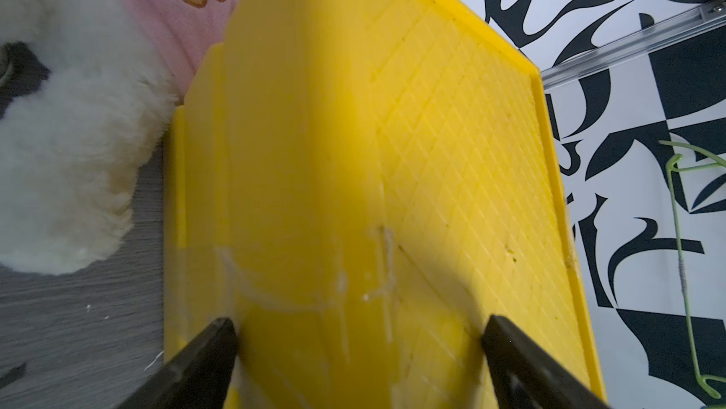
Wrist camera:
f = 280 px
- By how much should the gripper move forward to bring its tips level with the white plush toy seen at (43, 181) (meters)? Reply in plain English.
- The approach depth from the fingertips to the white plush toy seen at (43, 181) is about 0.057 meters.
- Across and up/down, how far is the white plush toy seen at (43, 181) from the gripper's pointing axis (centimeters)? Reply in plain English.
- To line the gripper up with the white plush toy seen at (43, 181) in its own frame, it should move 15.0 centimeters to the left and 2.4 centimeters up.
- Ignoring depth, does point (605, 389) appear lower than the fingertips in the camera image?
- Yes.
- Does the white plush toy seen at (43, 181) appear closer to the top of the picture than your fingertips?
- Yes.
